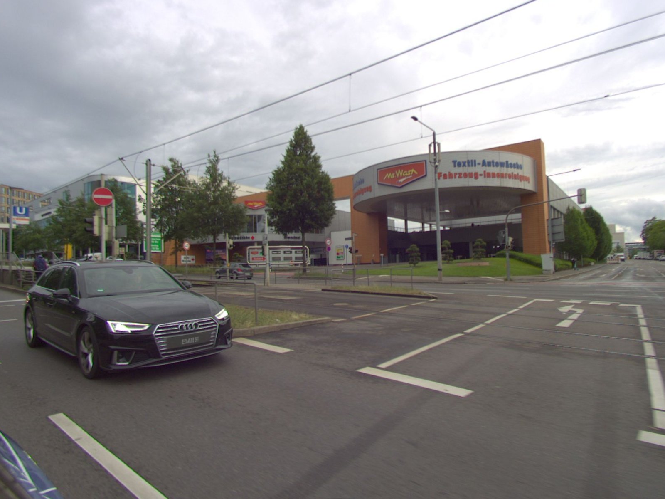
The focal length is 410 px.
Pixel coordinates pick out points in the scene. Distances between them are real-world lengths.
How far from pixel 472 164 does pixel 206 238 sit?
3580 cm

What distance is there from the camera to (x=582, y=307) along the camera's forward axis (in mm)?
13000

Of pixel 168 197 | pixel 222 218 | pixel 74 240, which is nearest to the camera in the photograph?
pixel 222 218

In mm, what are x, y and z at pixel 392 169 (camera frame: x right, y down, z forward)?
(8725, -11196, 59341)

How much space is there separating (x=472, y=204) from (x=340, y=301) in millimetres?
60479

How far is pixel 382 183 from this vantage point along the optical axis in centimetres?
6051

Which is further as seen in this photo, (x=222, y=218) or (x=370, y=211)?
(x=370, y=211)

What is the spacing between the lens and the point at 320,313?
39.7 ft

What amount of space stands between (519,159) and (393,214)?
2608cm

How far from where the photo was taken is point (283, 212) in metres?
37.0

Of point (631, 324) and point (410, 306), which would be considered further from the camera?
point (410, 306)

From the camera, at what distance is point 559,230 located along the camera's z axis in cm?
4305

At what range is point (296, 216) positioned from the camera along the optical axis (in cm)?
3838

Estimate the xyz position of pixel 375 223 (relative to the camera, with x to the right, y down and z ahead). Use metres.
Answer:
(8.22, -4.73, 78.53)

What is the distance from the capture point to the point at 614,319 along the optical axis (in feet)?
33.6

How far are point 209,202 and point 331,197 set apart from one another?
16.2 m

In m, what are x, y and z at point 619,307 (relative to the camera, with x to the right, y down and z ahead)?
(9.00, 1.75, 12.75)

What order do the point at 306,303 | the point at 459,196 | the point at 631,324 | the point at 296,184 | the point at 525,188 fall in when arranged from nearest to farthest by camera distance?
1. the point at 631,324
2. the point at 306,303
3. the point at 296,184
4. the point at 525,188
5. the point at 459,196

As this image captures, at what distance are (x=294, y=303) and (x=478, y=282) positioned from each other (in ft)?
66.3

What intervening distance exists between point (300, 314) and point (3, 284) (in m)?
20.9

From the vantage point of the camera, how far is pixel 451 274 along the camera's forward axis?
36.9 metres

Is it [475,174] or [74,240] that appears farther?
[74,240]

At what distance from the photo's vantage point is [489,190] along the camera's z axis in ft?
189
